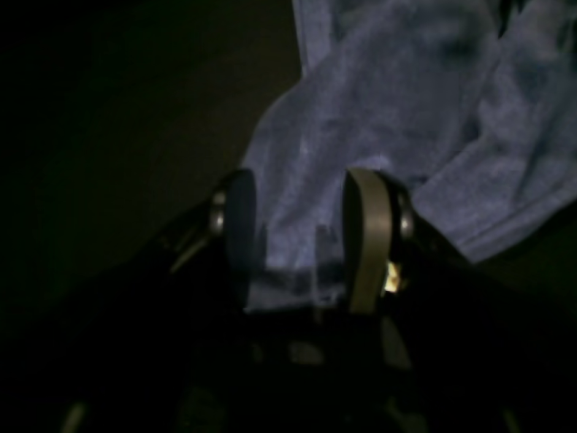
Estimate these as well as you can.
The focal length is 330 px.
Operator: Find the distance between pixel (x=35, y=239) and the camera. Use cm. Digits only.
Robot: 24.4
Operator: Please estimate how far pixel (x=80, y=186) lies from pixel (x=72, y=227). Use cm. Digits only.
Robot: 3.2
Operator: Let me know the depth of pixel (x=121, y=245). Use cm. Digits only.
Robot: 22.2
Operator: What's farther from the viewpoint: pixel (x=219, y=153) or pixel (x=53, y=172)?
Robot: pixel (x=53, y=172)
Operator: please estimate depth for pixel (x=80, y=186)
Use cm. Digits only.
Robot: 25.0
Operator: If I'm looking through this camera, how far away is pixel (x=54, y=168) (cm)? Digits only.
Robot: 26.4
